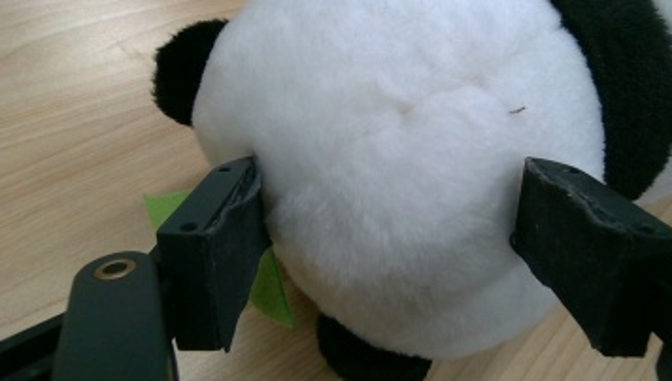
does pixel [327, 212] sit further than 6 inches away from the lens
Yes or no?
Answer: no
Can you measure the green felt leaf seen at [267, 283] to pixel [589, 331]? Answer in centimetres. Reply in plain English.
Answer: The distance of the green felt leaf seen at [267, 283] from pixel [589, 331] is about 9.9 centimetres.
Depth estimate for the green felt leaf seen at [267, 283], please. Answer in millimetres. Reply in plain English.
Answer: Relative to the camera, the green felt leaf seen at [267, 283] sits at a depth of 143 millimetres.
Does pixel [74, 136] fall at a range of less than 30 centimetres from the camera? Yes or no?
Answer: yes
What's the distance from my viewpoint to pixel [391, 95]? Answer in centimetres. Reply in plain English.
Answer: From the lens, pixel [391, 95] is about 11.1 centimetres away.
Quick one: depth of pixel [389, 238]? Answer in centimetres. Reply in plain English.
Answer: The estimated depth of pixel [389, 238] from the camera is 11.0 centimetres.
